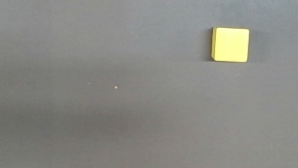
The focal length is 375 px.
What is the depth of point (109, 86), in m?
0.623
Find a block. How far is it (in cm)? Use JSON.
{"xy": [230, 44], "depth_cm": 56.1}
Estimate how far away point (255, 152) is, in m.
0.628
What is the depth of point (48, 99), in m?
0.628
